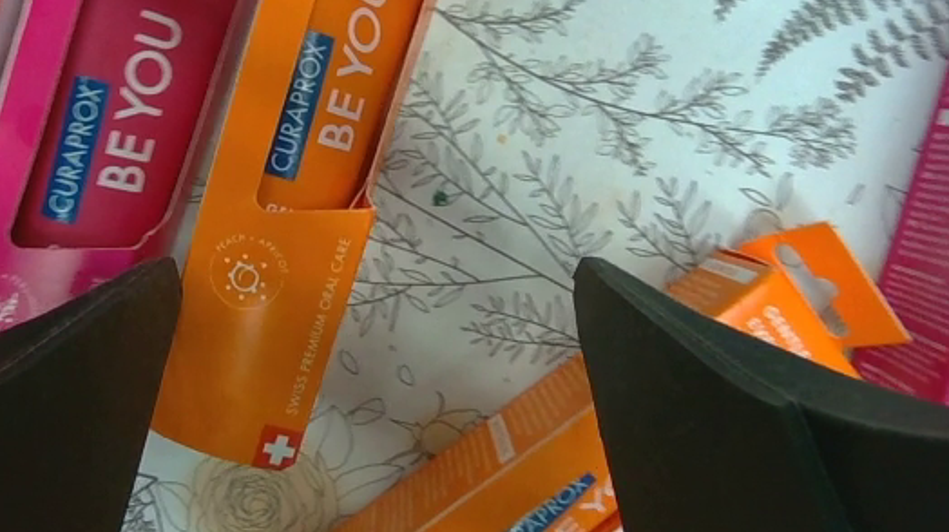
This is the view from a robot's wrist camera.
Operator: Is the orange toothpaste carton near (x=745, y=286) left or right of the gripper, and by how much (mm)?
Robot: About 82 mm to the right, I think.
